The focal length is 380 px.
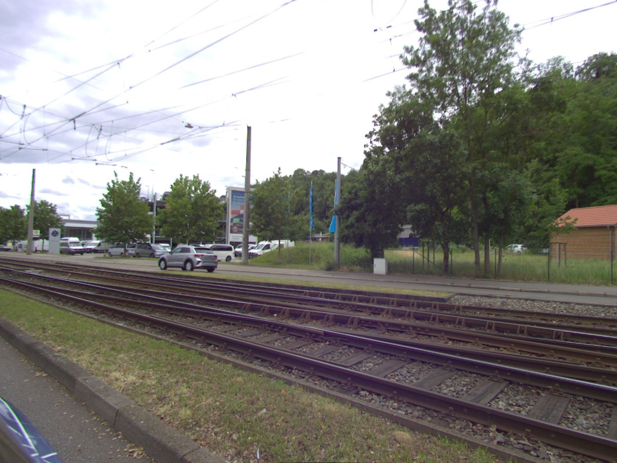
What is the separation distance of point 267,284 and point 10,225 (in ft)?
232

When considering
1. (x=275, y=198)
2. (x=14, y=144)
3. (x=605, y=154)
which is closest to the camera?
(x=14, y=144)

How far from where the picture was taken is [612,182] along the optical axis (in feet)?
152

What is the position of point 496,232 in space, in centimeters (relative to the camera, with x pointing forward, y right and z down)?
(2117, 1052, 3)

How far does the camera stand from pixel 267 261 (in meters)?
35.7

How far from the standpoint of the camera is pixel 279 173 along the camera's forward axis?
31.6m

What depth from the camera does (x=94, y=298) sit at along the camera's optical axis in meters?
11.1

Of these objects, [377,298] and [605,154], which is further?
[605,154]

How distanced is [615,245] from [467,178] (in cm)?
1714

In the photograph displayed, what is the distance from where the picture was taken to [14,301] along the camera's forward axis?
9.21 m

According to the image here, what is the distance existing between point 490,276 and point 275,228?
17.0 metres

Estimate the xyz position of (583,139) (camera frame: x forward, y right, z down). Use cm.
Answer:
(4769, 3505, -1144)

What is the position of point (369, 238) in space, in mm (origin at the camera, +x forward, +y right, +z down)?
(25319, 4061, 450)

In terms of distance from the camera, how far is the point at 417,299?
11532 mm

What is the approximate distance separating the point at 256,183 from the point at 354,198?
10.7 m

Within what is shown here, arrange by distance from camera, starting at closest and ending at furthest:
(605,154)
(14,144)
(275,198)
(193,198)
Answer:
1. (14,144)
2. (275,198)
3. (193,198)
4. (605,154)

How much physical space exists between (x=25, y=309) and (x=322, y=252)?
87.5 ft

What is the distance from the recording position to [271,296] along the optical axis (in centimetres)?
1161

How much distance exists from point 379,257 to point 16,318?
2143 cm

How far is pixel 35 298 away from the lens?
10113mm

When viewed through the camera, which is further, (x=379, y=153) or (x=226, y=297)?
(x=379, y=153)

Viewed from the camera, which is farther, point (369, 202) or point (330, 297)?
point (369, 202)

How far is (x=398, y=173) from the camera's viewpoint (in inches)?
813
